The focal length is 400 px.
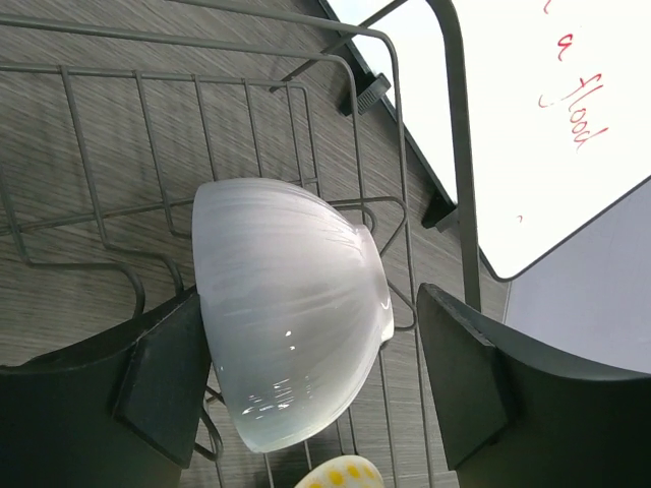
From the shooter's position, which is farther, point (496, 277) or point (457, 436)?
point (496, 277)

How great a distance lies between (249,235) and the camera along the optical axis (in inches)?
4.92

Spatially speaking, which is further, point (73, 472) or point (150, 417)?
point (150, 417)

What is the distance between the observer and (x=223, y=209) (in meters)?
0.13

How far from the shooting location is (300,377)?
4.80 inches

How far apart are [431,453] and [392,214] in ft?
0.82

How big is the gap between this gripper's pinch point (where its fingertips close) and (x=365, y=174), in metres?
0.20

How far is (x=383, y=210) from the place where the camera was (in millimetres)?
349

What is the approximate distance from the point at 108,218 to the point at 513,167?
33.6 cm

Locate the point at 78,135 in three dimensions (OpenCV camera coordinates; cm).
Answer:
(-12.0, -5.2, 19.1)

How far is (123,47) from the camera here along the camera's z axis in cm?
20.5

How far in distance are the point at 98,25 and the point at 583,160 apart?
41.2 centimetres

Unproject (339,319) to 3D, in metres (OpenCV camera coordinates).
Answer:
(0.004, 0.025, 0.129)

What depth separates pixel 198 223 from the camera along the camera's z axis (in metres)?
0.13

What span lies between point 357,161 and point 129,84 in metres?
0.17

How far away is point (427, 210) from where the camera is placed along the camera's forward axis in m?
0.39

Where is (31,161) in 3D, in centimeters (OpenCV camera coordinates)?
(-13.6, -3.8, 18.0)

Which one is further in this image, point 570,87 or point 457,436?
point 570,87

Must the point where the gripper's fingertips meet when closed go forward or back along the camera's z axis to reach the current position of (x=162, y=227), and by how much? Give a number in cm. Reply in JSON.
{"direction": "forward", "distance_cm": 7.2}

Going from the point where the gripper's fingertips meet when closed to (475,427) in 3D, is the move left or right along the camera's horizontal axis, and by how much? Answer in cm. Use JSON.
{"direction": "right", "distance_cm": 3.8}

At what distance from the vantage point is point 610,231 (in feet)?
1.79

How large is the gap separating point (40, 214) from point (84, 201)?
0.064 ft

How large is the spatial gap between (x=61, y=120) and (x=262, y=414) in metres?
0.17

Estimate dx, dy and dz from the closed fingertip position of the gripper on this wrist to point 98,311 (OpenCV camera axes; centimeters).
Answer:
(-11.4, 1.7, 5.2)

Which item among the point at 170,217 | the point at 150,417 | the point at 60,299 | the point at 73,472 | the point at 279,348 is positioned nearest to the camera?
the point at 73,472

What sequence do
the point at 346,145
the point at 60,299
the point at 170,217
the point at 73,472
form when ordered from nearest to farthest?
the point at 73,472 < the point at 60,299 < the point at 170,217 < the point at 346,145

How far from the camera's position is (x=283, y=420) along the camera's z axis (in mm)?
123
